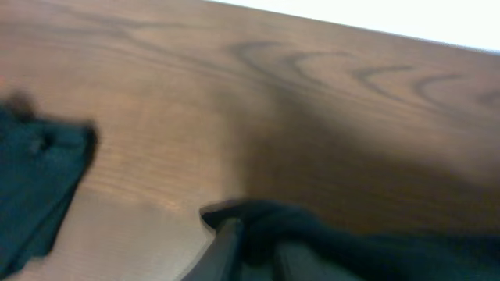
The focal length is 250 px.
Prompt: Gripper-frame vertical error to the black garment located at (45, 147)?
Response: 2.5 inches down

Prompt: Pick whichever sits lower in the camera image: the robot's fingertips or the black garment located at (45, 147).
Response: the robot's fingertips

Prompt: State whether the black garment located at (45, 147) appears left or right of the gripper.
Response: left

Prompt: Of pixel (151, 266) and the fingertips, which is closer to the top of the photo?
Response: the fingertips

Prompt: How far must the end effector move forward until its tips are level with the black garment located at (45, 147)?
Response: approximately 7.3 inches

